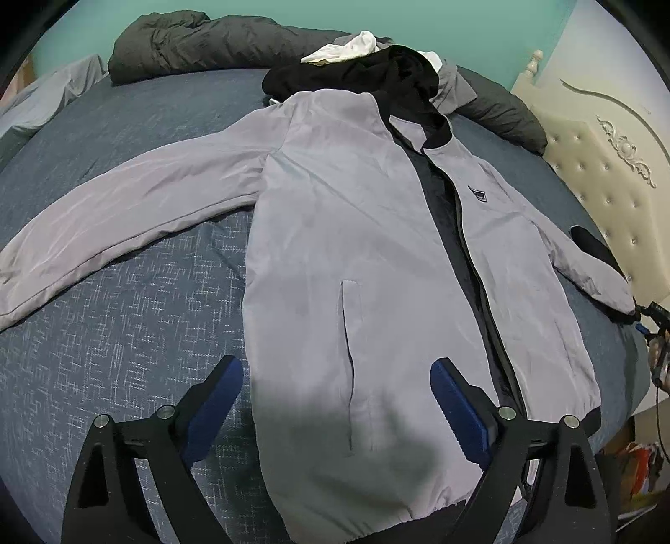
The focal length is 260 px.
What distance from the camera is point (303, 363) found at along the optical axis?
0.17 metres

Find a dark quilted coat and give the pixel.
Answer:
[188, 45]

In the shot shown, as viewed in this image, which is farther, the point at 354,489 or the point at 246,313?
the point at 246,313

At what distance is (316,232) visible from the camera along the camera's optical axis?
0.24 metres

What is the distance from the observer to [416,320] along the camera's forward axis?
0.22 metres

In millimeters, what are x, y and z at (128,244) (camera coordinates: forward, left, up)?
(181, 201, 35)

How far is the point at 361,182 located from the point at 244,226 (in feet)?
0.50

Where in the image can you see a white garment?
(347, 48)

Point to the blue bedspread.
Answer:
(104, 334)

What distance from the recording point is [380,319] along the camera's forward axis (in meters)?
0.21

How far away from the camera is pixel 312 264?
224 millimetres

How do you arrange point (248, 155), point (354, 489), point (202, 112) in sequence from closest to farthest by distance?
point (354, 489)
point (248, 155)
point (202, 112)

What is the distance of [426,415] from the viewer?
17.5cm

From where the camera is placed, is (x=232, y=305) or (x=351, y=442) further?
(x=232, y=305)

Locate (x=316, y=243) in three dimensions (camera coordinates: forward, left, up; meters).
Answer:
(0.234, 0.020, 0.035)

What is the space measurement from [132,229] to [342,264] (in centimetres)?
21.7

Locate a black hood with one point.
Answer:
[398, 84]

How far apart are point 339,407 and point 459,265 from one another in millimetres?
219

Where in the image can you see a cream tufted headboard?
(606, 167)

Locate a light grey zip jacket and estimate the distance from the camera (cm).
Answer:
[356, 250], 24.6 cm

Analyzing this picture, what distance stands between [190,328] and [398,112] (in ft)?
1.71

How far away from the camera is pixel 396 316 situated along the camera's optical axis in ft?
0.72

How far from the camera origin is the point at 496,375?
0.726ft
